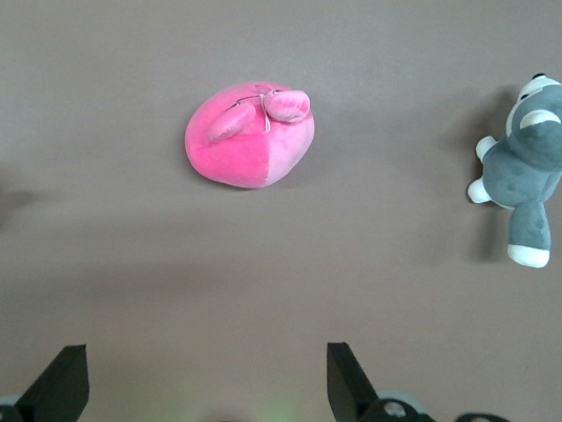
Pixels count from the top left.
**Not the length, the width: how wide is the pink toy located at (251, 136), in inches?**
Probably around 7.5 in.

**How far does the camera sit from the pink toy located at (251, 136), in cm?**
Around 55.1 cm.

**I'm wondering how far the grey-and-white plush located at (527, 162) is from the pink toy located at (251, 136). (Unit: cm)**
~40.0 cm

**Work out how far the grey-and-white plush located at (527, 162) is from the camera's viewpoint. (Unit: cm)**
Somewhere near 57.8 cm.

